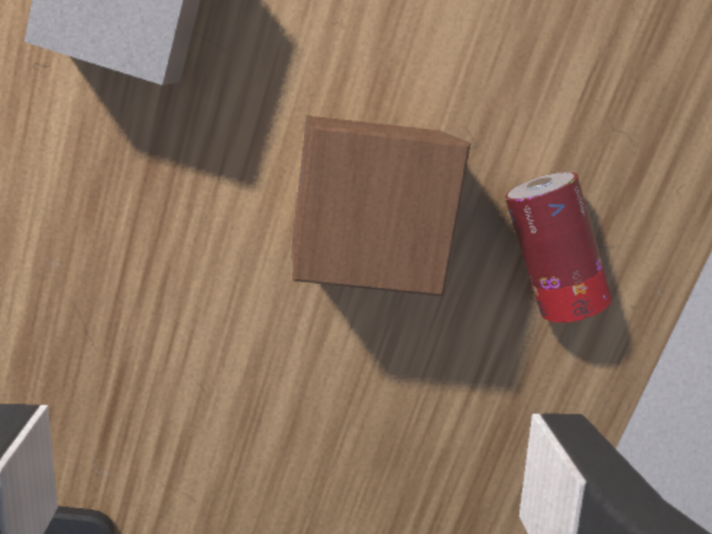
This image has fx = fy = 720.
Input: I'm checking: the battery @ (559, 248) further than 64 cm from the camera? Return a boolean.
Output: False
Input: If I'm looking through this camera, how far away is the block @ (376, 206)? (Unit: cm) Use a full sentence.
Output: In this image, the depth of the block @ (376, 206) is roughly 22.9 cm.
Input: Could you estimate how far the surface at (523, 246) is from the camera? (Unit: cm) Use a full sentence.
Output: The z-distance from the camera to the surface at (523, 246) is 27.3 cm.
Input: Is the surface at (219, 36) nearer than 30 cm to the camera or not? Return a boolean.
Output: True
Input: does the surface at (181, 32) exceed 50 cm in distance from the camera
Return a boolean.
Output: False
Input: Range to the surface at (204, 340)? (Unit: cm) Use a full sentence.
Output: The z-distance from the camera to the surface at (204, 340) is 28.7 cm.
